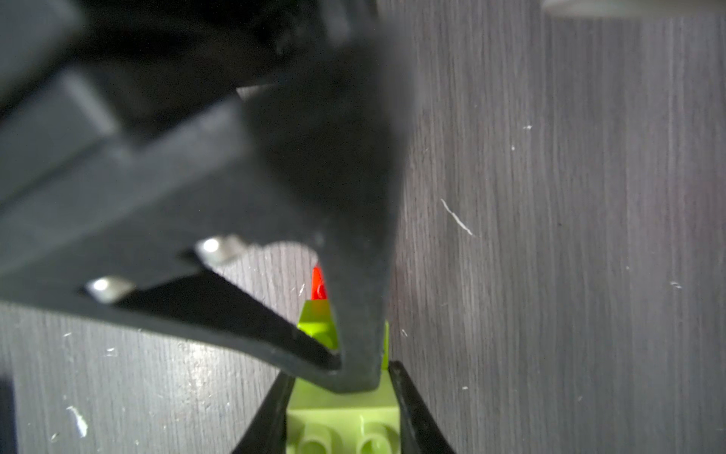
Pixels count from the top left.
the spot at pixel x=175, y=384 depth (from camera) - 5 in.
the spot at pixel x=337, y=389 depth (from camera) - 3 in.
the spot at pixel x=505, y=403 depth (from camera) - 5 in.
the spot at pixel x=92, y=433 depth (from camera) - 5 in.
